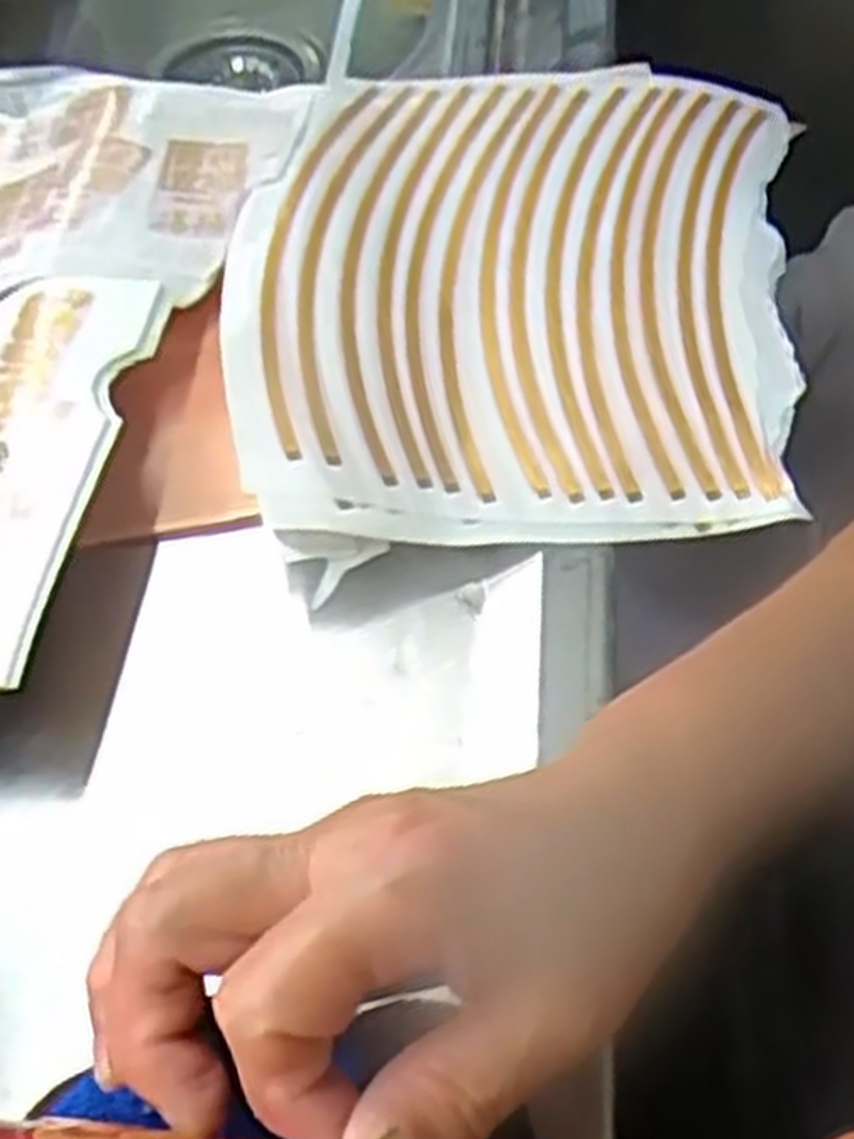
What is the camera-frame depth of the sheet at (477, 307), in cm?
48.3
